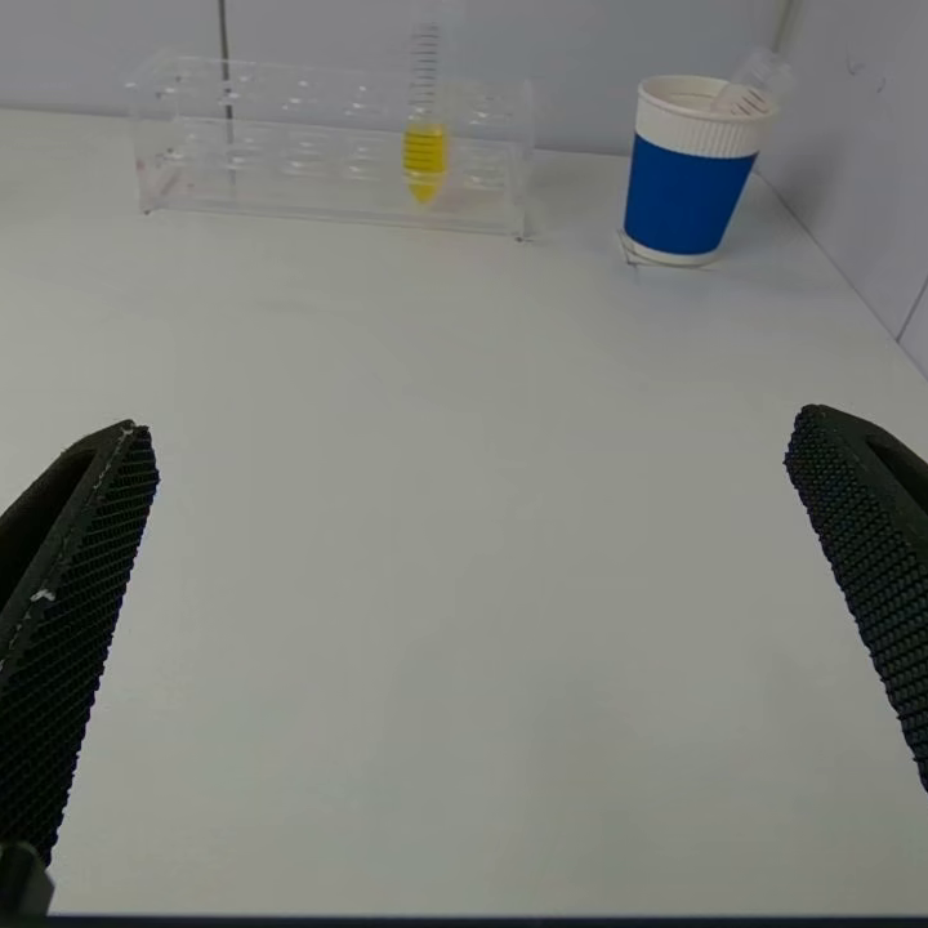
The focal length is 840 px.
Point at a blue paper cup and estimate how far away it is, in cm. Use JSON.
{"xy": [695, 143], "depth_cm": 44.9}
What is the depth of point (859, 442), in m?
0.109
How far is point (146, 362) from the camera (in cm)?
38.2
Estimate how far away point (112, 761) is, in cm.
22.9
